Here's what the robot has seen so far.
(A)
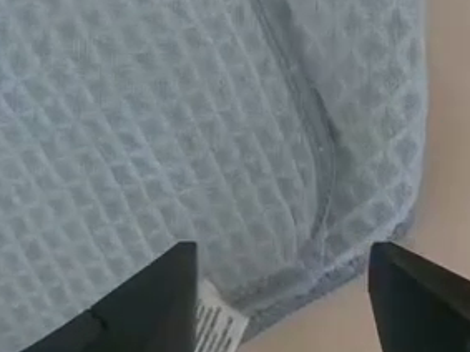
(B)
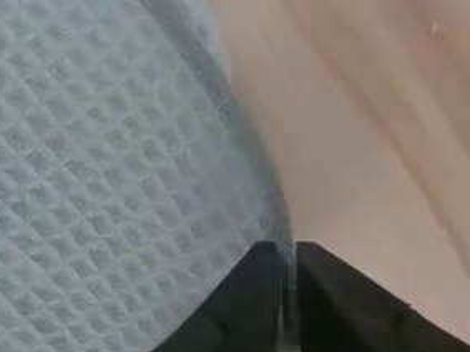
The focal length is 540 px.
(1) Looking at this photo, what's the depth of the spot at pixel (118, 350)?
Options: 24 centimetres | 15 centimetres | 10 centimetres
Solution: 15 centimetres
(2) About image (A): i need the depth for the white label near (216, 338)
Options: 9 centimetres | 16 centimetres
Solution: 16 centimetres
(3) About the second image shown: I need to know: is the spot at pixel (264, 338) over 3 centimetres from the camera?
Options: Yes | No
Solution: Yes
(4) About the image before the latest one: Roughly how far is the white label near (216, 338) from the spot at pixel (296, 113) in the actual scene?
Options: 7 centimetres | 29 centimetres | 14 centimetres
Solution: 7 centimetres
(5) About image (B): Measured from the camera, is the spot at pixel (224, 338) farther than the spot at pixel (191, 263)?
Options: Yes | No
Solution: No
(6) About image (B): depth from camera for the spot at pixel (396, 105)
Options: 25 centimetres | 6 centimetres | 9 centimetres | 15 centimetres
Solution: 15 centimetres
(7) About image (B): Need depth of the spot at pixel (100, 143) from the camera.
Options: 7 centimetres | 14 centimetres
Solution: 14 centimetres
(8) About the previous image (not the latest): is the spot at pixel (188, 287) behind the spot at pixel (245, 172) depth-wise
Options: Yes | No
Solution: No
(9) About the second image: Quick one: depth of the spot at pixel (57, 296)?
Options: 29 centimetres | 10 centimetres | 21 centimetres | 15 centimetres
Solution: 15 centimetres
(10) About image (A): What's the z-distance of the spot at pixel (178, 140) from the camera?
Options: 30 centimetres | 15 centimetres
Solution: 15 centimetres
